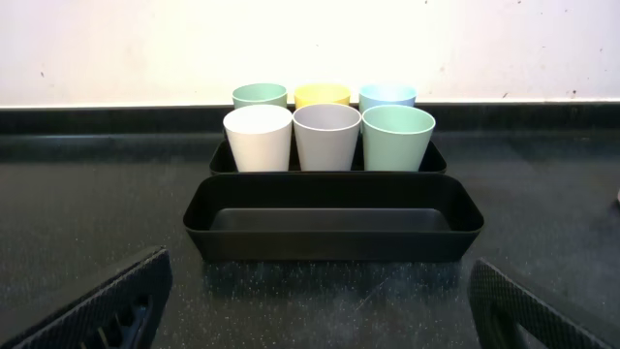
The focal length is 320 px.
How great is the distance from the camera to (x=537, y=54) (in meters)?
0.439

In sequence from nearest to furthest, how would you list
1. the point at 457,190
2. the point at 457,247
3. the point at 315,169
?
the point at 457,247
the point at 457,190
the point at 315,169

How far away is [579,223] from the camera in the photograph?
327 millimetres

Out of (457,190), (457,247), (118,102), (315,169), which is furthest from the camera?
(118,102)

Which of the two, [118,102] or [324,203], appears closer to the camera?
[324,203]

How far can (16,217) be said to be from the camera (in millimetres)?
357

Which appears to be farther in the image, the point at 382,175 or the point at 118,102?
the point at 118,102

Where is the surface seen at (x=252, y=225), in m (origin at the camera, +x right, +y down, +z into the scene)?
(-0.054, 0.053, 0.333)

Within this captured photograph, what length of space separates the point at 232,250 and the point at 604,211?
0.396 metres

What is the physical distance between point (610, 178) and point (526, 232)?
176 millimetres

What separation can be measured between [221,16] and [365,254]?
14.77 inches

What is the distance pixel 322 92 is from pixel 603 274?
0.354 metres

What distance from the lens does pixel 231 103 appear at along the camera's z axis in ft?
1.656

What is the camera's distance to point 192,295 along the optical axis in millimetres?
265

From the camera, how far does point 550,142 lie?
473 mm

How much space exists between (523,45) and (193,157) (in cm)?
49.3

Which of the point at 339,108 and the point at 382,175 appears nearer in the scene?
the point at 382,175

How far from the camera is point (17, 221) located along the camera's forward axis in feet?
1.156

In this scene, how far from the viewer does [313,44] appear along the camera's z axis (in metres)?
0.453

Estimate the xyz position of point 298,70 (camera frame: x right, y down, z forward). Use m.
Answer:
(-0.006, -0.159, 0.474)

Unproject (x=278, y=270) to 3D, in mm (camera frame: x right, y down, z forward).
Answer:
(-22, 87, 286)

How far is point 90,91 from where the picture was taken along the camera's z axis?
49.8 cm

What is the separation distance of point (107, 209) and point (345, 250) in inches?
11.13
